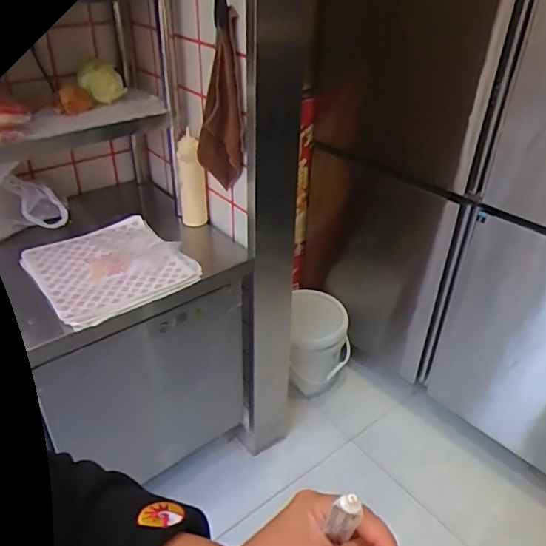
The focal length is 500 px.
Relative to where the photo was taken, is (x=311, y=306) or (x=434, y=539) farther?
(x=311, y=306)

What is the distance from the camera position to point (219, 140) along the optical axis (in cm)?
113.2

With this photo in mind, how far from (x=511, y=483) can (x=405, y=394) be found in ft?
1.408

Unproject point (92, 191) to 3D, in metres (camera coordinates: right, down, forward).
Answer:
(-0.572, -0.259, 1.580)

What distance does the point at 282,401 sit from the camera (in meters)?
1.706

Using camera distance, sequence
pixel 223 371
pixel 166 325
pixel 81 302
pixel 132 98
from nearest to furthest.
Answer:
1. pixel 81 302
2. pixel 166 325
3. pixel 132 98
4. pixel 223 371

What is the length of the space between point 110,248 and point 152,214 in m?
0.370

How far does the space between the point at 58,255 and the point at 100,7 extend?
646 millimetres

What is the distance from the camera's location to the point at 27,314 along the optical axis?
1.041m

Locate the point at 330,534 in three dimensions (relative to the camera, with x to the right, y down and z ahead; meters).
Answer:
(0.036, 0.166, 0.316)

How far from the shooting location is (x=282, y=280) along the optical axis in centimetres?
181.8

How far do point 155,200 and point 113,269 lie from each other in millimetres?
450

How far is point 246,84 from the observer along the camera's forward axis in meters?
1.205

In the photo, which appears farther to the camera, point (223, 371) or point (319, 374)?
point (319, 374)

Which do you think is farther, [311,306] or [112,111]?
[311,306]

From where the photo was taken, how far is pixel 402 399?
1.810m

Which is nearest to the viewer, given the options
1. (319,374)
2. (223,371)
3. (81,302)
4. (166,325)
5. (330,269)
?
(81,302)

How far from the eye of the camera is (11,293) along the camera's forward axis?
1114mm

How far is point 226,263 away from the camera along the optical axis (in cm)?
121.0

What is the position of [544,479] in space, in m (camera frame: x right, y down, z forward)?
(0.869, 0.661, 1.591)

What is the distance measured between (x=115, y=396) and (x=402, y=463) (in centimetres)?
97.8

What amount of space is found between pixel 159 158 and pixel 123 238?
1.106 ft

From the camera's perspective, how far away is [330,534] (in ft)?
1.037
